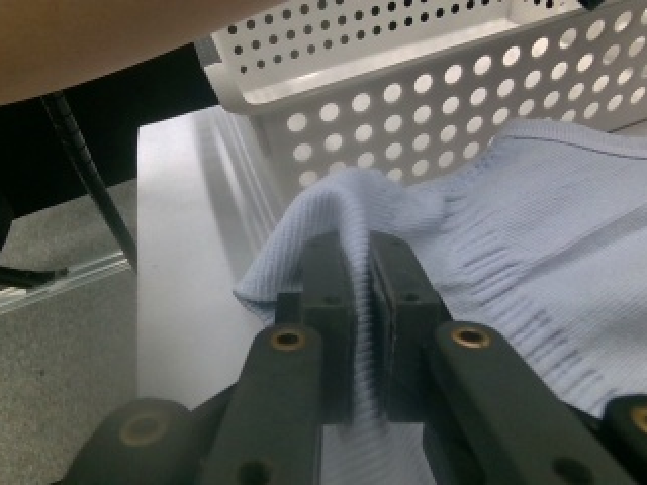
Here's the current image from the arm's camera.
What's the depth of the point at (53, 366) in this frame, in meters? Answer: 1.086 meters
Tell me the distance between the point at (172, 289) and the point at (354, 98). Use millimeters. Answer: 133 millimeters
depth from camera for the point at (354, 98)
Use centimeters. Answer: 19.1 centimeters
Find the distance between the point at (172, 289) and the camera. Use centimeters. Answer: 22.8 centimeters
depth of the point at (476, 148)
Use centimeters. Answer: 23.5 centimeters
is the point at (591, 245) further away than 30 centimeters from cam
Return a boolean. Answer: false
